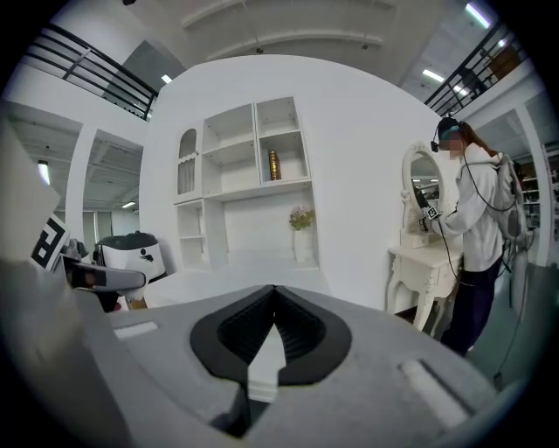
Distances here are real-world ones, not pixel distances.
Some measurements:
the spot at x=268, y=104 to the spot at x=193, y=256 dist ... 128.9 centimeters
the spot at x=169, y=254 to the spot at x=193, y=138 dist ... 115.4 centimeters
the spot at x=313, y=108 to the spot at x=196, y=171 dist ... 105.8 centimeters
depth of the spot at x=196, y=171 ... 78.8 centimeters
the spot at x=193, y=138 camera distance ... 79.4 centimeters
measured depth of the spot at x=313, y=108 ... 89.5 centimeters
